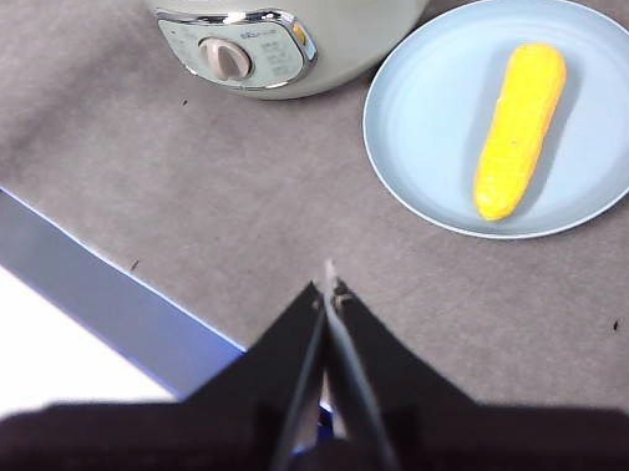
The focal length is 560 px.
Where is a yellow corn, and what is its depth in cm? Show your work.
Pixel: (534, 77)
Endpoints: (492, 219), (544, 44)
Span in the image = √((544 - 492)² + (219 - 44)²) = 183 px
Real span ≈ 12.8 cm
Distance from the camera = focal length · real span / span in the image = 560 · 12.8 / 183 = 39.2 cm
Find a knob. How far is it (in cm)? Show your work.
Pixel: (224, 56)
Endpoints: (208, 37), (242, 77)
Span in the image = √((242 - 208)² + (77 - 37)²) = 52 px
Real span ≈ 3.7 cm
Distance from the camera = focal length · real span / span in the image = 560 · 3.7 / 52 = 39.8 cm
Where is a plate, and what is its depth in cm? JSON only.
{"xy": [435, 87], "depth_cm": 44.1}
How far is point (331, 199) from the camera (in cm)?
42.7
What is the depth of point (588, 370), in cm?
32.7
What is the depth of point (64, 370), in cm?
43.3
